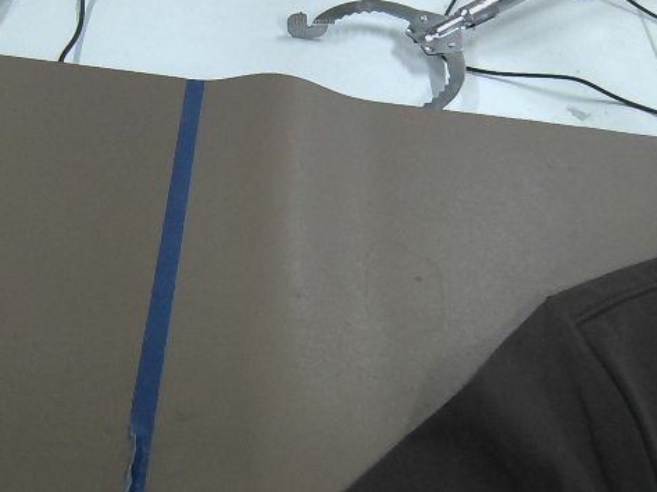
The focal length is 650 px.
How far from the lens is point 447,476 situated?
10.52 inches

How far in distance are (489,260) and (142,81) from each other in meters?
0.21

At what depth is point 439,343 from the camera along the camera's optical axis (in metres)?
0.30

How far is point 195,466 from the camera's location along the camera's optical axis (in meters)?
0.25

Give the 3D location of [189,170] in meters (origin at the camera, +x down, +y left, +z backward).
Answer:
(-0.039, 0.071, -0.329)

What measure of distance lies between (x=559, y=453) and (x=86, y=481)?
195 millimetres

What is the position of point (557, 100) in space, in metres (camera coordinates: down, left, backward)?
(-0.124, -0.195, -0.569)

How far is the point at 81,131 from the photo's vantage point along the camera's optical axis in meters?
0.33

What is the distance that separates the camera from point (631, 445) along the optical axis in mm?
289

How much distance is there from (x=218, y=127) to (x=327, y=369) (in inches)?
5.79

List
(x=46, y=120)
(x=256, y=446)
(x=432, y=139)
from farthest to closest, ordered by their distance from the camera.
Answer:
1. (x=432, y=139)
2. (x=46, y=120)
3. (x=256, y=446)

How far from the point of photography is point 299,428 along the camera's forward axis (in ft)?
0.88

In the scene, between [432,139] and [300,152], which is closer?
[300,152]

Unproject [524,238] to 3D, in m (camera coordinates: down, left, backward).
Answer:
(-0.004, -0.101, -0.343)

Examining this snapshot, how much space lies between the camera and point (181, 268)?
11.70 inches

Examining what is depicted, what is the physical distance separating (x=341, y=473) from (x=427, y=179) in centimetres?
16.5

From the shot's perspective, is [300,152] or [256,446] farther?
[300,152]

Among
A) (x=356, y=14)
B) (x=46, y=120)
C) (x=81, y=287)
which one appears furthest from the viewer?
(x=356, y=14)

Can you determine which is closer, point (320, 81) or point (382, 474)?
point (382, 474)

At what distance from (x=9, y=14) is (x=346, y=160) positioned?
1.113 ft

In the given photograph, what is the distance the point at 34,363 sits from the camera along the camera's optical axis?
261 millimetres

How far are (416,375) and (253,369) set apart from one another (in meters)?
0.07

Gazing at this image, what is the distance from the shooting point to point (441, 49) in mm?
547
